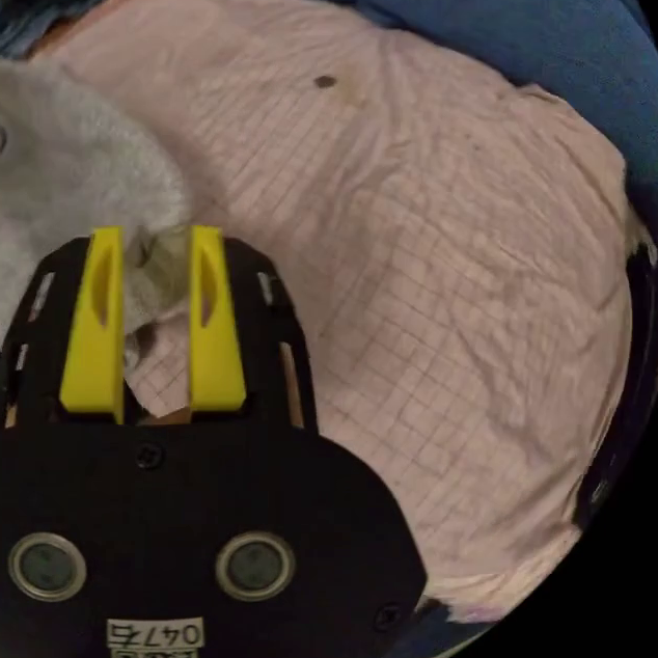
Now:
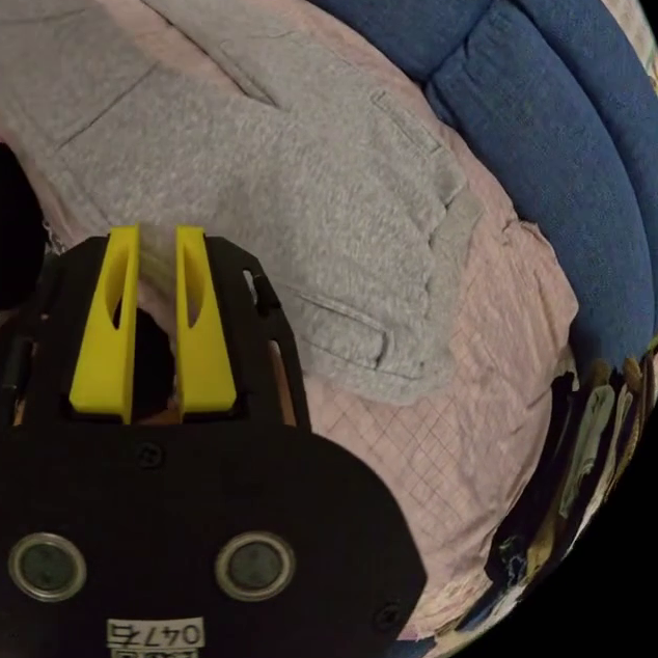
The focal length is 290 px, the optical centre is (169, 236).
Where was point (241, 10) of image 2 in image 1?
[150, 28]
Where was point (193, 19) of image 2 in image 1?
[108, 56]
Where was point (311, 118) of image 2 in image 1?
[208, 91]
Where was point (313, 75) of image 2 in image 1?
[213, 51]
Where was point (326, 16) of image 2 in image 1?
out of view
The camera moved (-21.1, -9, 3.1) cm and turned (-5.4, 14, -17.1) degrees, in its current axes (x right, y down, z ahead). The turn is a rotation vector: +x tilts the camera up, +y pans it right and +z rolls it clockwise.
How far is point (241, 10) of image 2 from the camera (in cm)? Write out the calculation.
In image 1: (150, 28)
Lens distortion: too large to triangulate
Depth ≈ 59.4 cm
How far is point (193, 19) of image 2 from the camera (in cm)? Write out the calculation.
In image 1: (108, 56)
Lens distortion: too large to triangulate
Depth ≈ 55.4 cm
